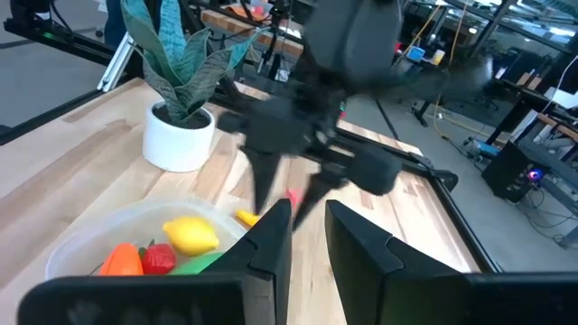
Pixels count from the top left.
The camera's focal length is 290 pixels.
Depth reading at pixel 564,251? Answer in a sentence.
The distance between the lens and pixel 564,251 is 2.495 metres.
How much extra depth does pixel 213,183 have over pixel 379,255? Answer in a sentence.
The front-to-back separation from pixel 379,255 back to pixel 213,183 is 0.377 metres.
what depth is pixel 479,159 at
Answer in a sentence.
The estimated depth of pixel 479,159 from the camera is 3.622 metres.
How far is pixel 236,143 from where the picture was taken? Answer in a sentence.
The distance from the camera to pixel 236,143 is 0.560 metres.
